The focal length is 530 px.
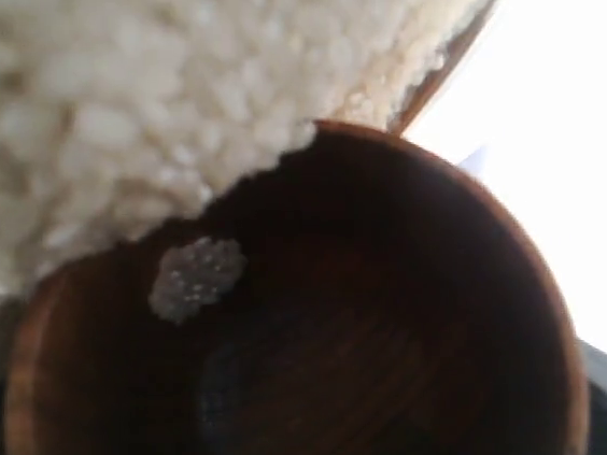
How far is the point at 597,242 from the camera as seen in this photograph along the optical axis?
551 mm

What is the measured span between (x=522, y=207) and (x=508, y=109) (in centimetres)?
29.7

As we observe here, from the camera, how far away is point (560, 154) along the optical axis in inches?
22.64

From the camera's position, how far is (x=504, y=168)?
1.882 feet

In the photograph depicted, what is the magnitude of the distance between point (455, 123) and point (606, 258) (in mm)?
380

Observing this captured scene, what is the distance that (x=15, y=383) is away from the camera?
6.9cm

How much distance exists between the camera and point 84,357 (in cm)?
8.3

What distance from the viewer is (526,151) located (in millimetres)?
576

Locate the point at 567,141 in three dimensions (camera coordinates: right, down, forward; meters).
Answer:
(0.286, -0.093, 0.577)

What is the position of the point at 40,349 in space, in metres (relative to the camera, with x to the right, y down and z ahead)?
(-0.035, 0.016, 0.072)

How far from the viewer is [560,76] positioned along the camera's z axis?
31.3cm

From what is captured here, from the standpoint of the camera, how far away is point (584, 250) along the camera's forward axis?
55.0cm

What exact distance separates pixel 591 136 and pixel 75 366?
0.62m

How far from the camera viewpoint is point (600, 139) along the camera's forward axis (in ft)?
1.89

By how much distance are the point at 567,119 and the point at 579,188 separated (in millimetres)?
78

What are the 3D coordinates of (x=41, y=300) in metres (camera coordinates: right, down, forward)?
(-0.037, 0.010, 0.075)
